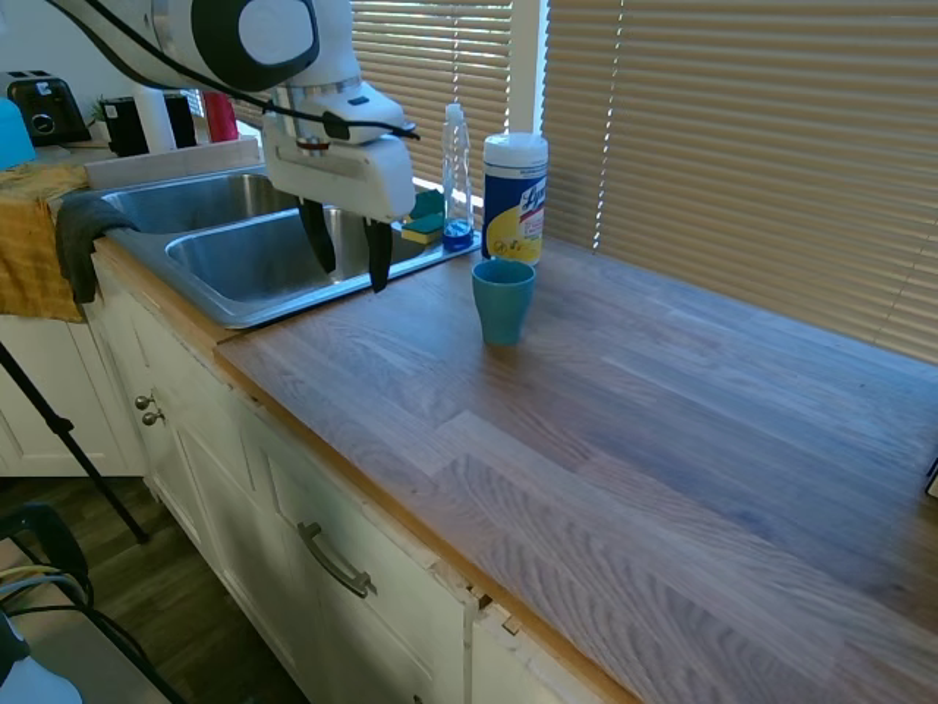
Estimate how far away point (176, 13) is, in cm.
42.4
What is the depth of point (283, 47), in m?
0.454
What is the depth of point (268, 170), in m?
0.652
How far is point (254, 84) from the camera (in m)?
0.455
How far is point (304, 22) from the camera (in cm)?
46.2
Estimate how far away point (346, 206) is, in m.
0.595
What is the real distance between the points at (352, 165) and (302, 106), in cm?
6.6
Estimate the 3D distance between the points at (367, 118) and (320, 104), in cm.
4.5
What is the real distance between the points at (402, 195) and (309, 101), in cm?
11.5
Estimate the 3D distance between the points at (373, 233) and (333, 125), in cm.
11.5
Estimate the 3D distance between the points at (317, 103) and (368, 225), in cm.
12.4
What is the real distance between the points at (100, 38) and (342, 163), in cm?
21.3
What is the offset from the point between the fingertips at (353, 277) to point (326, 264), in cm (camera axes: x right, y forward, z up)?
-3.6, 1.2, 1.7
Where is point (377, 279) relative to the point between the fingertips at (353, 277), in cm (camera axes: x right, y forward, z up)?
3.4, -4.1, -0.7
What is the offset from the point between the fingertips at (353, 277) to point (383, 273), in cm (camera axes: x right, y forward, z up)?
4.0, -3.7, 0.0
